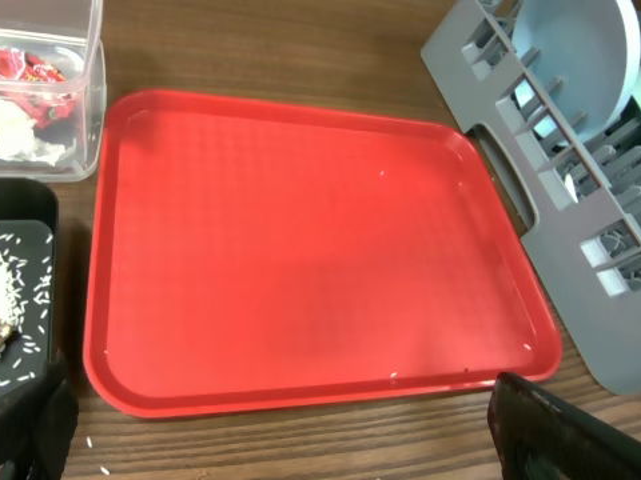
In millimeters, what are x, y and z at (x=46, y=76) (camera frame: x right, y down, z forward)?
(-248, -148, 370)

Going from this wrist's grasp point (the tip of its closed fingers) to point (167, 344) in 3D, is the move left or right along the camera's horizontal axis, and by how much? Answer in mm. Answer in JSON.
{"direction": "left", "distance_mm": 101}

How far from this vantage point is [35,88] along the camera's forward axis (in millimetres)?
266

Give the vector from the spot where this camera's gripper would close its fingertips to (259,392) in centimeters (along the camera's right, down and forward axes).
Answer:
(-3.5, 7.7, 21.6)

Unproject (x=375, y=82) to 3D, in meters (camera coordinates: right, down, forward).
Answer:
(0.068, -0.199, 0.551)

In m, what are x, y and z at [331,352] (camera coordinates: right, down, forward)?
(0.008, 0.090, 0.346)

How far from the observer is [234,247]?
36.2cm

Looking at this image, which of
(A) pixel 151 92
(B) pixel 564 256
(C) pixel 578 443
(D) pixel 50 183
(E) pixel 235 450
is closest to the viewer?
(C) pixel 578 443

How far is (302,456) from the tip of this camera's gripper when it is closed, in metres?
0.240

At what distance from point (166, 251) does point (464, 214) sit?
1.025 feet

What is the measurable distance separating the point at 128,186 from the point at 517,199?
1.345ft

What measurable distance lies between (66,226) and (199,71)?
230 mm

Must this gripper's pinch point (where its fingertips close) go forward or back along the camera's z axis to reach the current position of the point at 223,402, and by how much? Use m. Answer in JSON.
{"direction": "forward", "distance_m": 0.202}

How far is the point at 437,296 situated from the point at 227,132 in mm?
255

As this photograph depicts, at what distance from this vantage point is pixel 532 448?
8.3cm

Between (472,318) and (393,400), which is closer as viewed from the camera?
(393,400)

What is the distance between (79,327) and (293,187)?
221mm

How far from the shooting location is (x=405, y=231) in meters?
0.437

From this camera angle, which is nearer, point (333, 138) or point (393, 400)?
point (393, 400)

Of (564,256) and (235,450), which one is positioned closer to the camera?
(235,450)

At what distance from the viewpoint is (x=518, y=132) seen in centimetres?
49.0

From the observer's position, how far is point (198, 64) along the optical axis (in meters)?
0.463

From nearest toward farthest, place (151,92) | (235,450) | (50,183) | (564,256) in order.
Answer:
(235,450) < (50,183) < (151,92) < (564,256)

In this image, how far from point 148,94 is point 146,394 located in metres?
0.272

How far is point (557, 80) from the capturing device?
505mm

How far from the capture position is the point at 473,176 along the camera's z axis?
0.509 meters

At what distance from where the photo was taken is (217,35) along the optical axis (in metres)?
0.497
